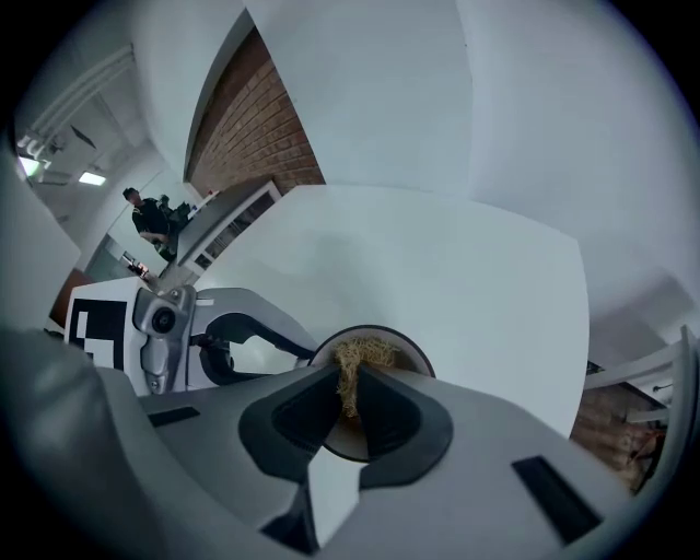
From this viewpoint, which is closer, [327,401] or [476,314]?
[327,401]

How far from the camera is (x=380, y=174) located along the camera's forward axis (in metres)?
0.357

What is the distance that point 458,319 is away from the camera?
7.01 inches

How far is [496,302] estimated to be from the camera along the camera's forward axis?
0.561 ft

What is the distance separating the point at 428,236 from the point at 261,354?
0.339 meters

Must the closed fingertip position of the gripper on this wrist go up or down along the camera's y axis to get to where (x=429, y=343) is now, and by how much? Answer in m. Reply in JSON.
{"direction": "down", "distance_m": 0.023}

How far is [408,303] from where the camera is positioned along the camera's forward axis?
21.1 cm

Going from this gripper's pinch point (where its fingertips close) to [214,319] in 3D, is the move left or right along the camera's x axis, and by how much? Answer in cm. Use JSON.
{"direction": "left", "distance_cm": 9.9}

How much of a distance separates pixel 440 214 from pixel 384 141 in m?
0.189

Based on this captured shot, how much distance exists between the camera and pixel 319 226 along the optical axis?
1.190 feet

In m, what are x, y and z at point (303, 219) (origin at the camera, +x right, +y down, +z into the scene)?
(-0.123, -0.155, 0.403)

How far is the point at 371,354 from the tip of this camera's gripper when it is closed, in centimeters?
2.1

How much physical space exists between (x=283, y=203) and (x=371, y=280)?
17.23 inches

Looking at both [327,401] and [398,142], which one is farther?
[398,142]

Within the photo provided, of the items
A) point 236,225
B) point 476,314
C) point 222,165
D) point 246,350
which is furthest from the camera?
point 236,225

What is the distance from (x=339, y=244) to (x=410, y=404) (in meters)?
0.283

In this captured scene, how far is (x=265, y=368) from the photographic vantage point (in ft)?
0.735

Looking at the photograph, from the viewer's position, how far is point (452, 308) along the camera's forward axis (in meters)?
0.188

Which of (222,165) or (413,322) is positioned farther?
(222,165)

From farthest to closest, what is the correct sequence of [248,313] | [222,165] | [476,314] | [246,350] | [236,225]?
1. [236,225]
2. [222,165]
3. [246,350]
4. [476,314]
5. [248,313]

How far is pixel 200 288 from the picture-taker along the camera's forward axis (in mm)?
401

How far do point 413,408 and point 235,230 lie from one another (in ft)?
7.737

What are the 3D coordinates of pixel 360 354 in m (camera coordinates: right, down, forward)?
(0.006, 0.053, 0.110)

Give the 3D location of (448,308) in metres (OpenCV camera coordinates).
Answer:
(0.123, 0.037, 0.189)

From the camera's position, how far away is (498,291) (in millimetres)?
177

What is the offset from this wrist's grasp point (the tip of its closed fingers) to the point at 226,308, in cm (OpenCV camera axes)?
(-9.1, -3.0, 0.5)

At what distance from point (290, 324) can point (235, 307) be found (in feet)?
0.152
